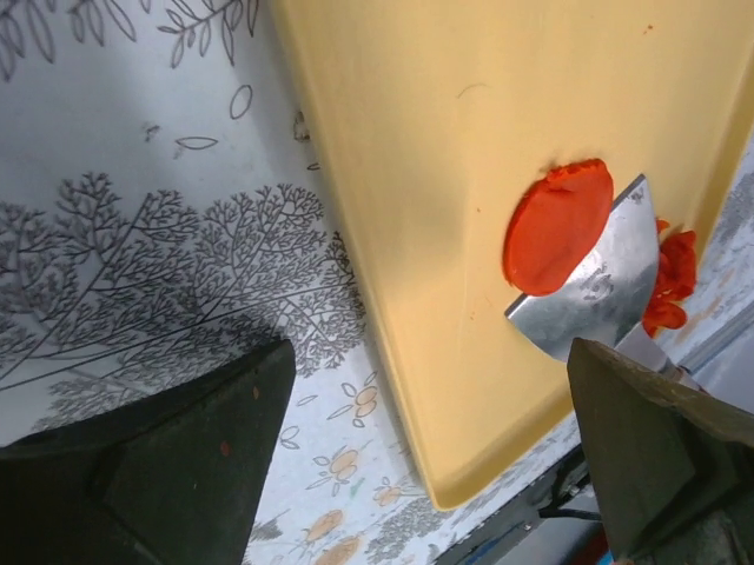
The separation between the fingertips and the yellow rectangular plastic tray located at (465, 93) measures 74 millimetres.
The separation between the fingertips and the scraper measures 130 millimetres.
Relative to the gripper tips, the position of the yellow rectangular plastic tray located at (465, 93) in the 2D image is higher.
